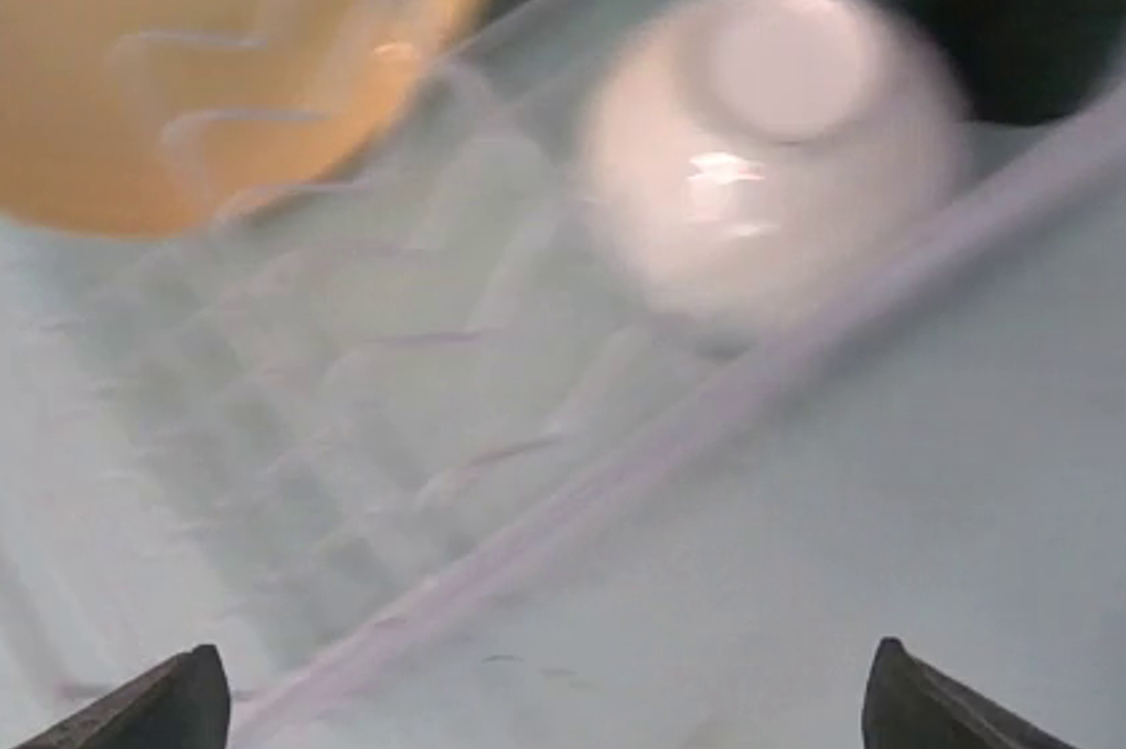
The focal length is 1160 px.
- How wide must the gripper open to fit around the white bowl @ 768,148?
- 10.0cm
